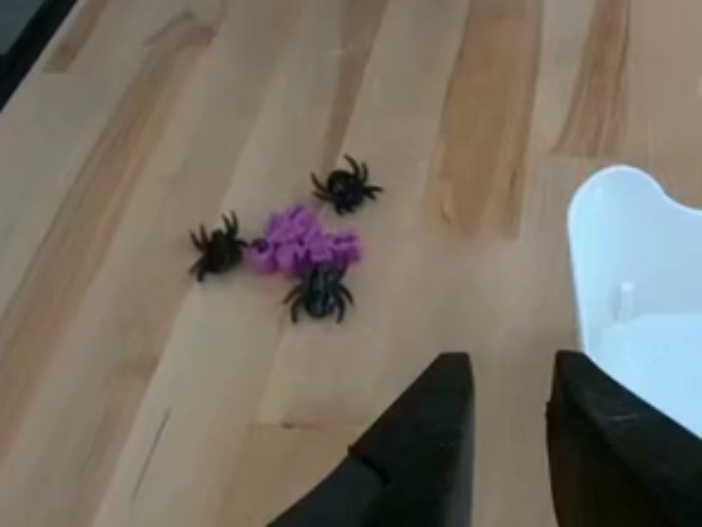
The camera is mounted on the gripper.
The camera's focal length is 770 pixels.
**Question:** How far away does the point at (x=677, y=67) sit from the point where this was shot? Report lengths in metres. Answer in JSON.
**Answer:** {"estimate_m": 0.357}

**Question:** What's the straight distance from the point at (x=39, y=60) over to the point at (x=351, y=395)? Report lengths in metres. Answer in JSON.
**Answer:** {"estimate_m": 0.282}

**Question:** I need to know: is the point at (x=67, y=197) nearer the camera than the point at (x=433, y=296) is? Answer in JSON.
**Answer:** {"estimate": false}

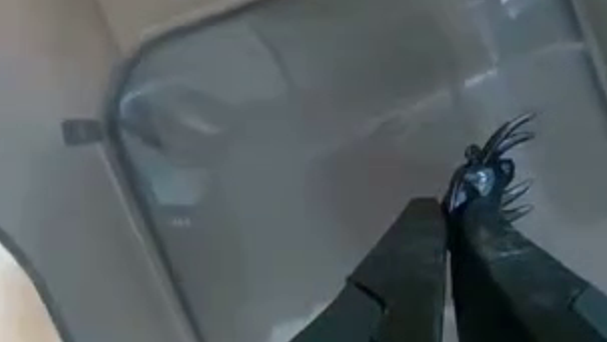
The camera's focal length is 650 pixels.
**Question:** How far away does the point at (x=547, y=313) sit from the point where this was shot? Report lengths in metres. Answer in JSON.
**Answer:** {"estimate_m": 0.067}

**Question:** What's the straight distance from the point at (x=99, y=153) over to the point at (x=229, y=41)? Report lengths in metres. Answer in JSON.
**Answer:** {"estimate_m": 0.039}

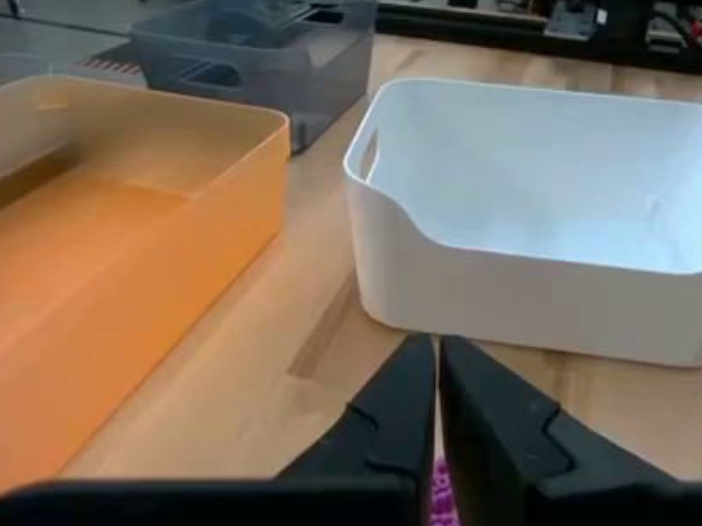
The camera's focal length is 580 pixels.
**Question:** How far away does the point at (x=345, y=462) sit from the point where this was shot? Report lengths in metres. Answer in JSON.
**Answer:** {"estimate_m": 0.061}

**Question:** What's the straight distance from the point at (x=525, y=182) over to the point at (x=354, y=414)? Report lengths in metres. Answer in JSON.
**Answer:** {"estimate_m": 0.312}

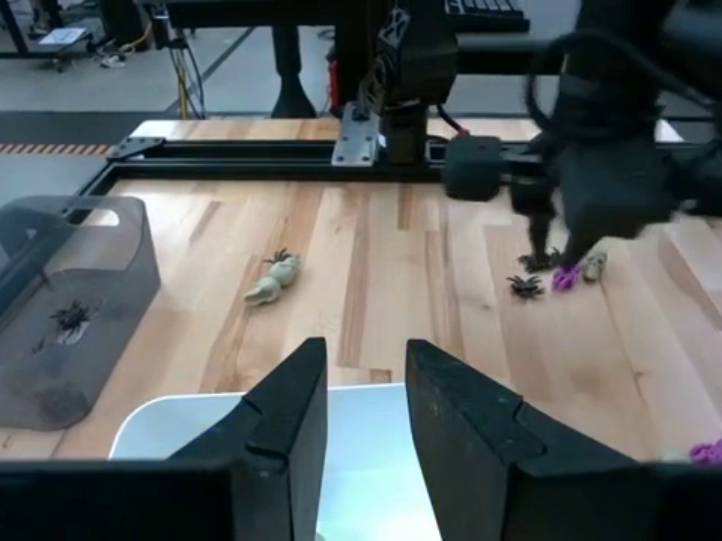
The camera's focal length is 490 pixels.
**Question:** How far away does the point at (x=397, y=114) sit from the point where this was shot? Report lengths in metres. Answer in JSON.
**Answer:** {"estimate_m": 0.546}

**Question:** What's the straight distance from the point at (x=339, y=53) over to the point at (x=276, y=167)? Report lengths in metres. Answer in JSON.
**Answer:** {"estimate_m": 0.290}

